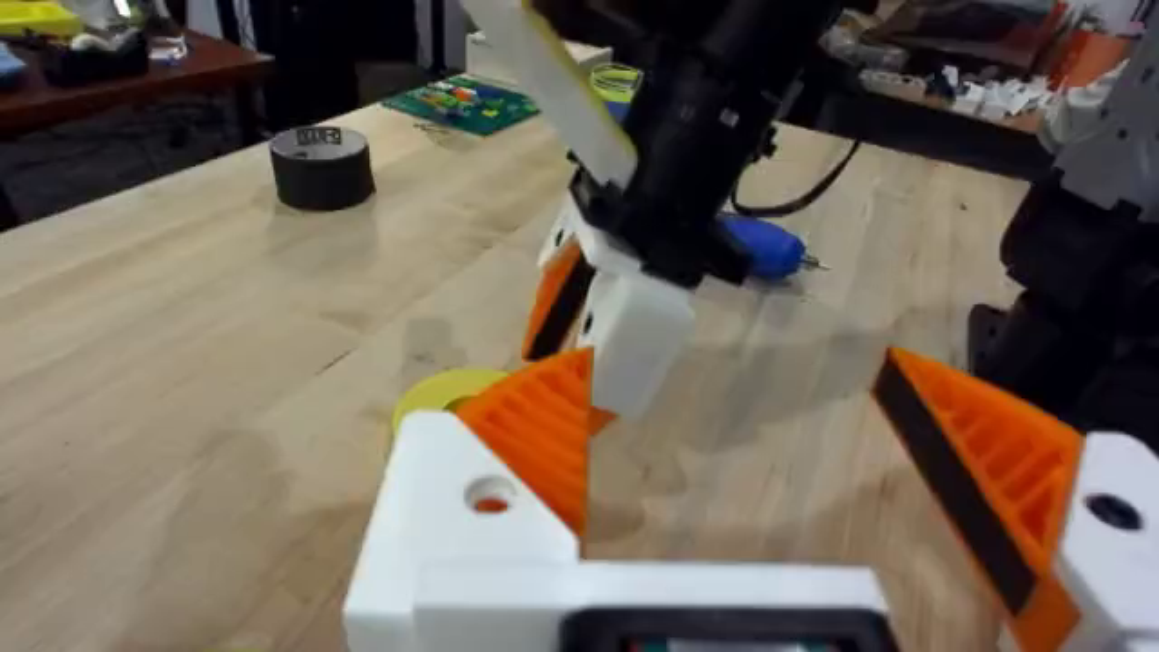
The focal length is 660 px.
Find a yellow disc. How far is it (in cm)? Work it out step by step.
Location: (453, 386)
Opposite edges: (393, 412), (497, 371)
Size in the image = √((497 − 393)² + (412 − 371)²) = 112 px
Physical size ≈ 6.7 cm
Distance = focal length × physical size ÷ size in the image = 660 × 6.7 ÷ 112 = 39.5 cm
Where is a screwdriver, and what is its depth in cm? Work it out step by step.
Location: (783, 256)
Opposite edges: (754, 276), (782, 229)
Size in the image = √((782 − 754)² + (276 − 229)²) = 55 px
Physical size ≈ 4.4 cm
Distance = focal length × physical size ÷ size in the image = 660 × 4.4 ÷ 55 = 52.8 cm
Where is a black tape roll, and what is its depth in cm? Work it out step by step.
Location: (319, 154)
Opposite edges: (276, 175), (371, 160)
Size in the image = √((371 − 276)² + (175 − 160)²) = 96 px
Physical size ≈ 8.1 cm
Distance = focal length × physical size ÷ size in the image = 660 × 8.1 ÷ 96 = 55.7 cm
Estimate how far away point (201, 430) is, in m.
0.366
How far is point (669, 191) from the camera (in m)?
0.256
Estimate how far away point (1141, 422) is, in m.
0.368
